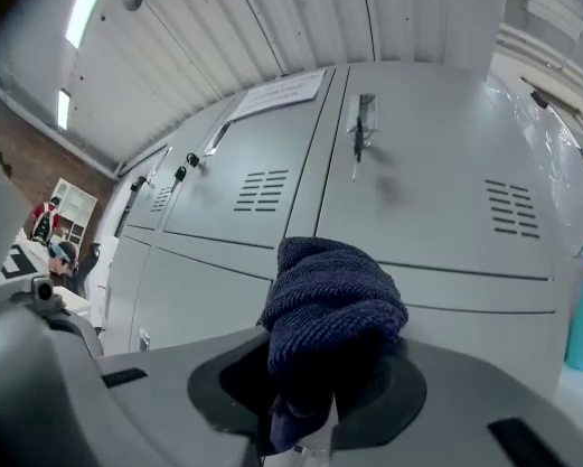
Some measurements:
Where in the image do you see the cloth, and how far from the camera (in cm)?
(334, 300), 6.7 centimetres
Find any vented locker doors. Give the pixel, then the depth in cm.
(445, 181), 12.9 centimetres
